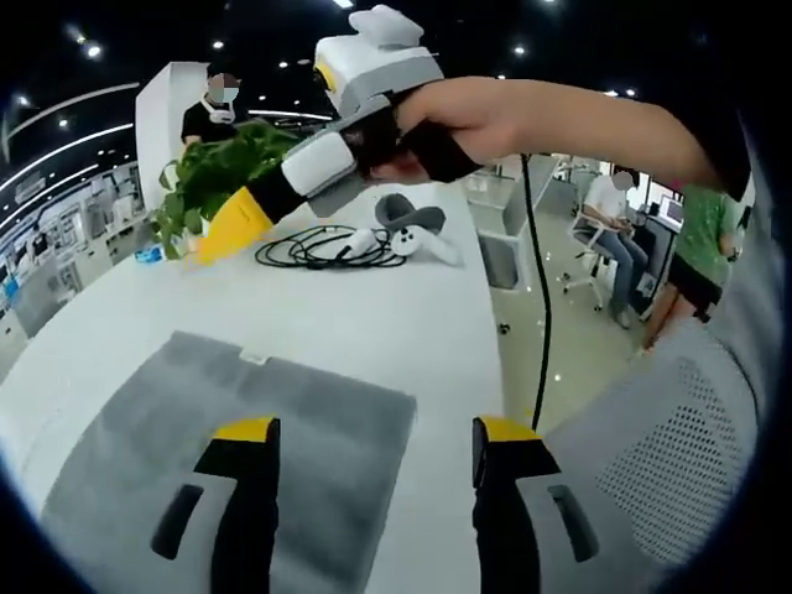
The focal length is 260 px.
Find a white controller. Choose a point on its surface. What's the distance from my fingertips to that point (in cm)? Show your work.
Where the fingertips would meet: at (382, 402), depth ≈ 12.4 cm
White controller: at (413, 238), depth ≈ 46.3 cm
Ahead = object depth - fingertip depth = 46.3 - 12.4 = 33.9 cm
Right of the fingertips ≈ 5.1 cm
Down from the fingertips ≈ -16.5 cm
Distance = √(ahead² + right² + down²) = √(33.9² + 5.1² + (-16.5)²) = 38.0 cm
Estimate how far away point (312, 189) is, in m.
0.12
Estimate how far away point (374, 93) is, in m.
0.11
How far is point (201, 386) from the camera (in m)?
0.22
